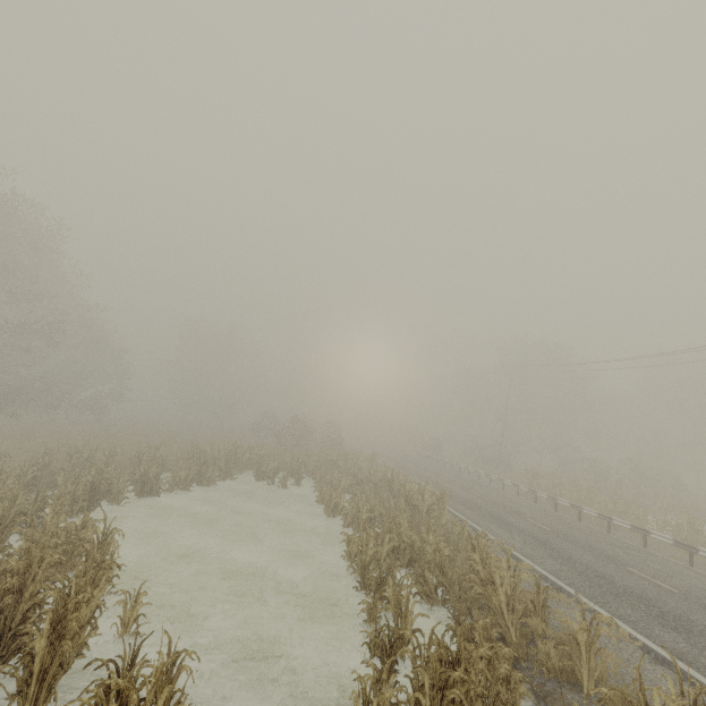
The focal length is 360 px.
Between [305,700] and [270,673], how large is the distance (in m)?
0.99

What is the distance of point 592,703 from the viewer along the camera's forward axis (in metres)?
6.54

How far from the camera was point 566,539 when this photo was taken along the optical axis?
15700 millimetres

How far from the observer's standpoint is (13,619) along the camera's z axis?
612cm

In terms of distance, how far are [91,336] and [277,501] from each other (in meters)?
29.7

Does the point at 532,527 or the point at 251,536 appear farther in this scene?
the point at 532,527

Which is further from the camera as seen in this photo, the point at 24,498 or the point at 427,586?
the point at 24,498

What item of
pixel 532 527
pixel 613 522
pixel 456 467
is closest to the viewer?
pixel 532 527

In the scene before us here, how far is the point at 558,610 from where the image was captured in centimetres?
961

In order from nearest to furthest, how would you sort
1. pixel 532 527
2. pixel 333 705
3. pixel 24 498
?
pixel 333 705, pixel 24 498, pixel 532 527

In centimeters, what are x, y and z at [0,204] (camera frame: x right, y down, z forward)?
(-2040, -855, 2079)

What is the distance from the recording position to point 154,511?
16.2 m

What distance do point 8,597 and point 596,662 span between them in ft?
37.0

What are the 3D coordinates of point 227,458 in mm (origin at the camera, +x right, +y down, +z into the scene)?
(-7722, 6506, 22189)

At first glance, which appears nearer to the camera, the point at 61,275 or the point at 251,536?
the point at 251,536

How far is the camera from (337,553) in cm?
1409

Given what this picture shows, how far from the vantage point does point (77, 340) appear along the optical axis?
107 feet

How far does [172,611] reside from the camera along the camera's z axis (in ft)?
29.7
